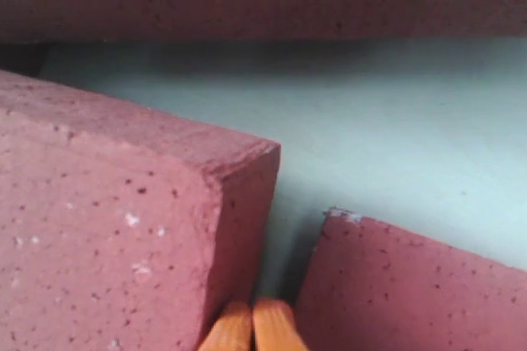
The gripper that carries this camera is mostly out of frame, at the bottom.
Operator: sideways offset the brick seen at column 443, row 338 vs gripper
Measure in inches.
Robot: 2.2 inches right, approximately.
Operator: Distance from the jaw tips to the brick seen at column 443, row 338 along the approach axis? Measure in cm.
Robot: Roughly 1.8 centimetres ahead of the tips.
